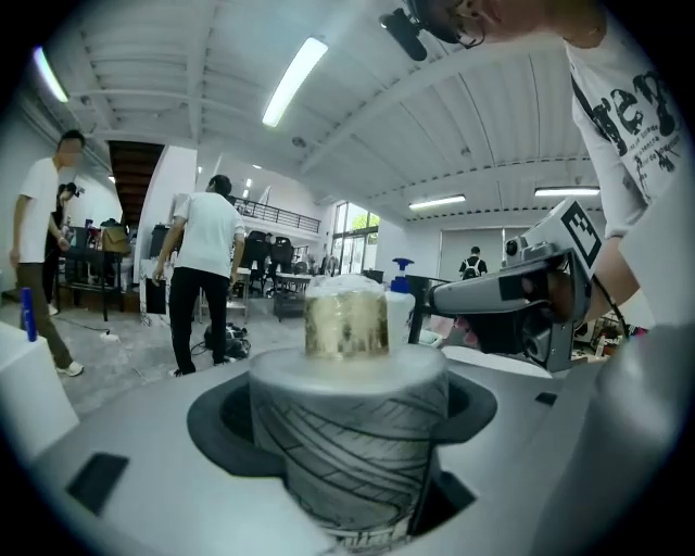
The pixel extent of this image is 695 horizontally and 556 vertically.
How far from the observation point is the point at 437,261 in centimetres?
496.4

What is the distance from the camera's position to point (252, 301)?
2751mm

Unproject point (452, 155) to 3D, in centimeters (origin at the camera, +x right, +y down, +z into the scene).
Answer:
(171.3, -197.2, 205.9)

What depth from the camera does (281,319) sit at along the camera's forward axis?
282.1 centimetres

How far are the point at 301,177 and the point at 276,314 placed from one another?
2.80 metres

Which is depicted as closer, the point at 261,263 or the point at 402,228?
the point at 261,263

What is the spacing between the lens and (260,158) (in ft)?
7.84

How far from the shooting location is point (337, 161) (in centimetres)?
276.0

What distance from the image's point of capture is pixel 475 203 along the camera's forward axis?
3391 millimetres

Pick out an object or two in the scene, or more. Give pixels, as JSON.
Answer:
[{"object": "gold cap", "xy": [345, 320]}]

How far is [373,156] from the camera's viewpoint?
2.51 meters

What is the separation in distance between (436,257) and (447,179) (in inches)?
110.24

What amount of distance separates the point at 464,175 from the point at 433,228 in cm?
271.7

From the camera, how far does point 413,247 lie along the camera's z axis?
5586 millimetres

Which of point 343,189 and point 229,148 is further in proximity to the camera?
point 343,189

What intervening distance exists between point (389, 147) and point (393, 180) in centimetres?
106.1

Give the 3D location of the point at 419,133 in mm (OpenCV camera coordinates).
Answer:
(1021, -2030, 1775)

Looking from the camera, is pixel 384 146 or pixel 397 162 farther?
pixel 397 162
